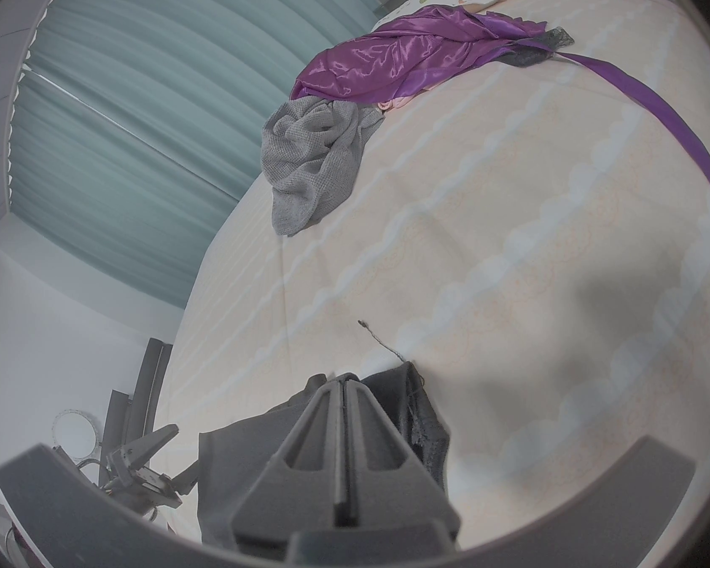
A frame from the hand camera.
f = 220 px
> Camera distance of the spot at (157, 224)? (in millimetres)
It's roughly 1342 mm from the lens.
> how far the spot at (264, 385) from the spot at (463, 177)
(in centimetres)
I'd say 25.3 cm.
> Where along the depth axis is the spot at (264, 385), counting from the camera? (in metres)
The camera is 0.199 m from the spot at (264, 385).
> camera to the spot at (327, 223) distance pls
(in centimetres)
That's 24.4 cm.
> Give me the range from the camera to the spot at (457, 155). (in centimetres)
It's roughly 15.1 cm from the lens.
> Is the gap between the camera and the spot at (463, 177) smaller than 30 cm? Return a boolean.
True
